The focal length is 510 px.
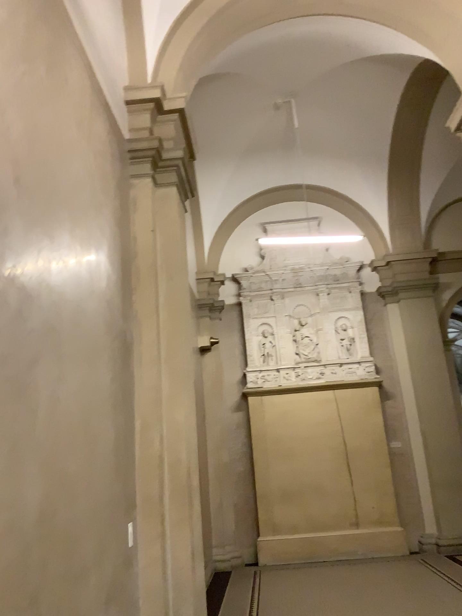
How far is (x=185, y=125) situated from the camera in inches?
185

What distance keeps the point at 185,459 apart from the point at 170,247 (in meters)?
1.73

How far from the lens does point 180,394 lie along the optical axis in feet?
13.1

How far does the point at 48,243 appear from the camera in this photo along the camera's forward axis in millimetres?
2436

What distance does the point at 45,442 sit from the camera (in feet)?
7.21

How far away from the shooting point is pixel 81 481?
8.50 feet

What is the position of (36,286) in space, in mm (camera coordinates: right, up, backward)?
(-859, 88, -2254)

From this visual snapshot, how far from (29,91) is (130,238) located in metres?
1.86

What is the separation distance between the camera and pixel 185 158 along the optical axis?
4652 mm

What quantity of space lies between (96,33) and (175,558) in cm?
379

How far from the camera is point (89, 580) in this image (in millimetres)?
2566

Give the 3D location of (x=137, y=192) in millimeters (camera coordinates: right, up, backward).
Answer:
(-796, 956, -4316)

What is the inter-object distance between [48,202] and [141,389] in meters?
1.80

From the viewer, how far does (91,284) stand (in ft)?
10.0

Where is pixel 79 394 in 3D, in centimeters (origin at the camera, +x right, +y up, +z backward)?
(-79, -46, -267)

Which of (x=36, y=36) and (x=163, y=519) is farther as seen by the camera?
(x=163, y=519)

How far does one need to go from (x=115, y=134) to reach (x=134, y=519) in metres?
2.89

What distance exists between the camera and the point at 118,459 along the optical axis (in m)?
3.37

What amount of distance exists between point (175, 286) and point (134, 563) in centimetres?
207
